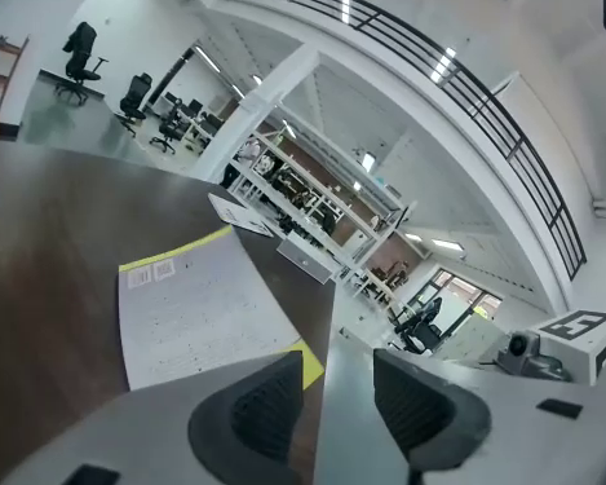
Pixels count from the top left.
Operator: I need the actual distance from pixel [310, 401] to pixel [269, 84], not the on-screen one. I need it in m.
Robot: 2.764
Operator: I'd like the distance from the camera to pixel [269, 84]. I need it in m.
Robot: 1.999
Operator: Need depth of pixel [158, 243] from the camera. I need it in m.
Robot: 0.368
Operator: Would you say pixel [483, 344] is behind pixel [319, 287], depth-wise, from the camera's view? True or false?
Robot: true
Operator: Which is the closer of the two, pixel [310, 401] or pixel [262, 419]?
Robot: pixel [262, 419]
